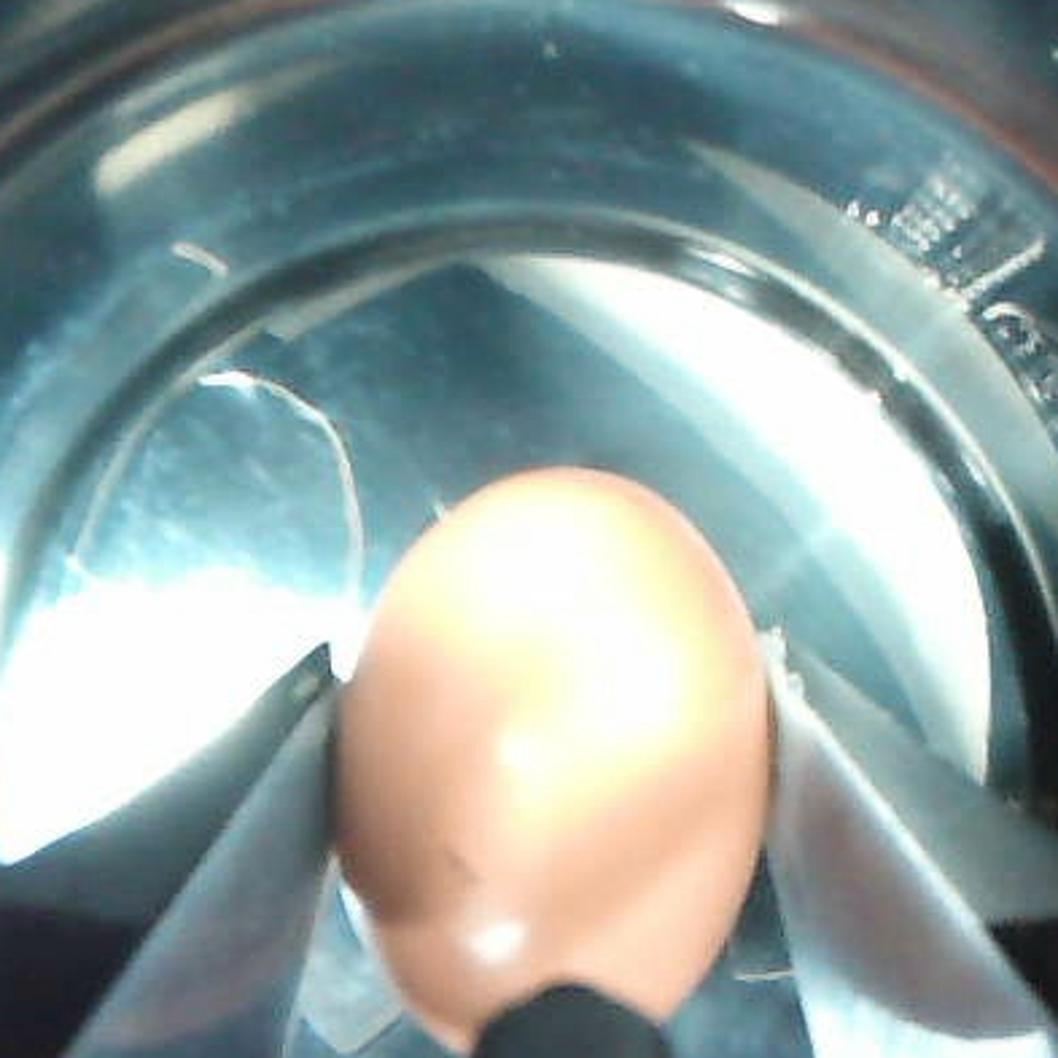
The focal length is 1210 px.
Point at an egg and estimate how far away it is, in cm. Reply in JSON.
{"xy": [550, 752], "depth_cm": 10.9}
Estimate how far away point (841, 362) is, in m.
0.183
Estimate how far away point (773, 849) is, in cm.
13.8
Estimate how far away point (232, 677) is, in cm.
18.0
